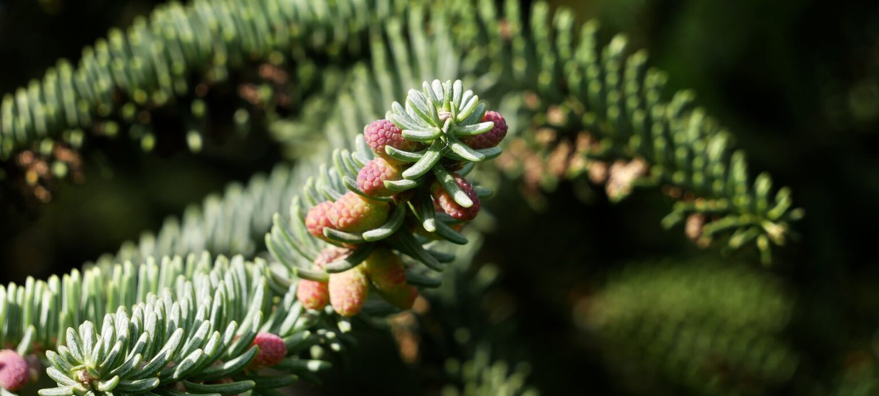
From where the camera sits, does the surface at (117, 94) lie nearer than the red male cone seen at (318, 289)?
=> No
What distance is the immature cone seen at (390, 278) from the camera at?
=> Roughly 17.7 cm from the viewpoint.
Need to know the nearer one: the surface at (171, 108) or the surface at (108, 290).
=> The surface at (108, 290) is the nearer one.
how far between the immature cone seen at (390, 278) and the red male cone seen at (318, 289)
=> Approximately 1.5 cm.
